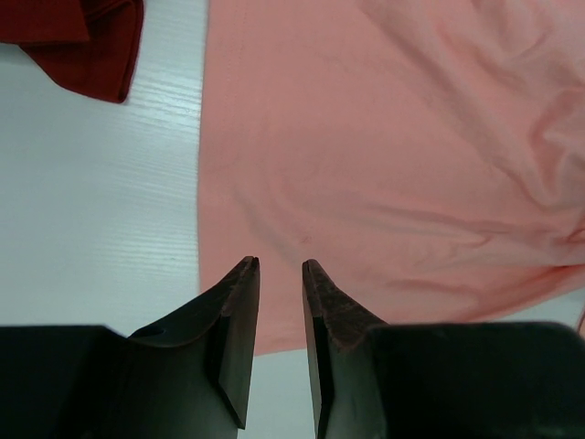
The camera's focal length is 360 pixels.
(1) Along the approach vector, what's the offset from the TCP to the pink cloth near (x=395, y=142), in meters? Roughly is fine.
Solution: About 0.13 meters.
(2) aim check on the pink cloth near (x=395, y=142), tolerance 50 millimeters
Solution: no
